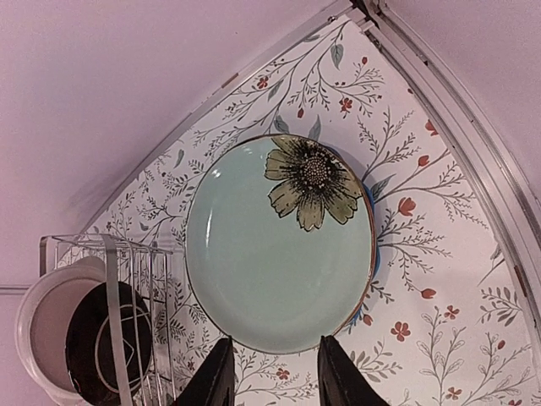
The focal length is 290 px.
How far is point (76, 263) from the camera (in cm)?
31.0
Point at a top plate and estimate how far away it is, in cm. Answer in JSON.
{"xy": [281, 238], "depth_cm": 26.0}
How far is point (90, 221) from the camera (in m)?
0.515
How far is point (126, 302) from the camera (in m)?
0.292
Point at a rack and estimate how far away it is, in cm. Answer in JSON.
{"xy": [139, 266], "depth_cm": 39.8}
